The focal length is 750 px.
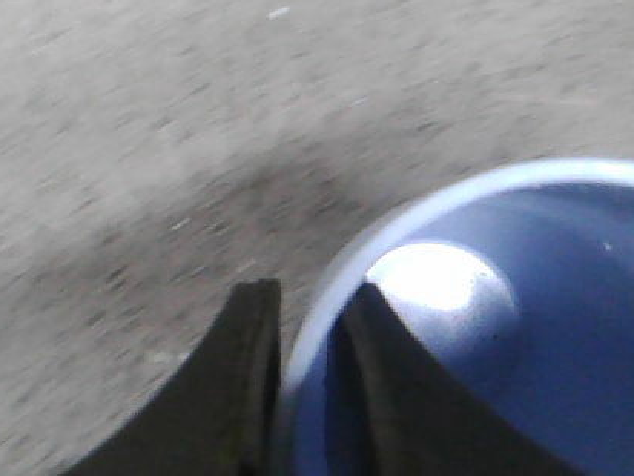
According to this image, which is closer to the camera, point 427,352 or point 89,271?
point 427,352

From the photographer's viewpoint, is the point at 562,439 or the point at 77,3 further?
the point at 77,3

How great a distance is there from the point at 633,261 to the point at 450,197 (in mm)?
55

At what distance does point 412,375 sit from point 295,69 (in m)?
0.166

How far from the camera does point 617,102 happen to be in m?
0.251

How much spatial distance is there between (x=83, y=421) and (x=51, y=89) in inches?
3.93

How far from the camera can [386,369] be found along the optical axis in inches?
3.64

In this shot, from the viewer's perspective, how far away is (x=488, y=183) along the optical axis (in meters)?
0.106

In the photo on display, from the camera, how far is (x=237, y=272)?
9.07 inches

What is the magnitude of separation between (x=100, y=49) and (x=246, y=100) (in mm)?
49

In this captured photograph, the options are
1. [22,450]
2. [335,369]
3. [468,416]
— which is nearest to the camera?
[468,416]

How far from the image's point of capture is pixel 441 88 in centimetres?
24.5

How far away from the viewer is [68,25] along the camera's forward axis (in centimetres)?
23.5

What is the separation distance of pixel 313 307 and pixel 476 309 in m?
0.092

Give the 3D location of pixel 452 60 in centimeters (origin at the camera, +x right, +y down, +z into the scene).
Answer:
(4.5, -5.9, 24.7)

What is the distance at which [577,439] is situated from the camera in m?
0.163

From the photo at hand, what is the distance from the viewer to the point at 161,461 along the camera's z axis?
7.3cm

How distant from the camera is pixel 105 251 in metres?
0.227

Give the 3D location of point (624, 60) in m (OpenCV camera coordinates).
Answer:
(0.104, -0.060, 0.253)

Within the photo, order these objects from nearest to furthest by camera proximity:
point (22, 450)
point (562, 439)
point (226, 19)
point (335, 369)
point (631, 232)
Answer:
point (335, 369), point (631, 232), point (562, 439), point (22, 450), point (226, 19)

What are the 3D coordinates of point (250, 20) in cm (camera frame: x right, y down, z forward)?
(-2.2, -7.1, 24.2)

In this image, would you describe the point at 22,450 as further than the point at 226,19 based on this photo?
No
